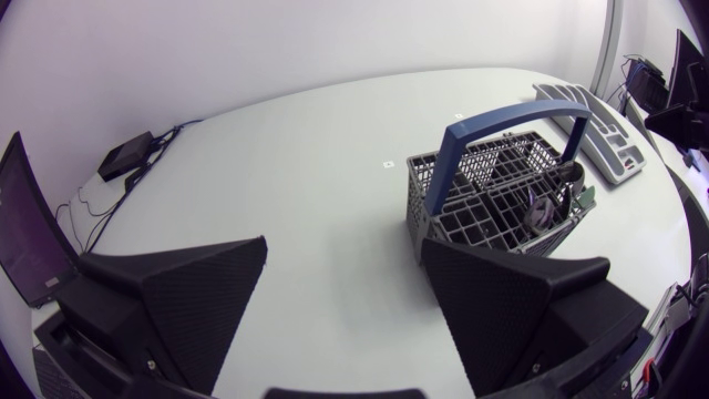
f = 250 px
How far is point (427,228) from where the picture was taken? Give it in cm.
24.5 cm.
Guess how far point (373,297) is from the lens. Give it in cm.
29.2 cm.
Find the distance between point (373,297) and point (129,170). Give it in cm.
79.8 cm.
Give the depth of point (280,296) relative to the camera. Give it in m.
0.307 m.
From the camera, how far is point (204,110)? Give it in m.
0.685 m.
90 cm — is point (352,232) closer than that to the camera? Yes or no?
Yes.
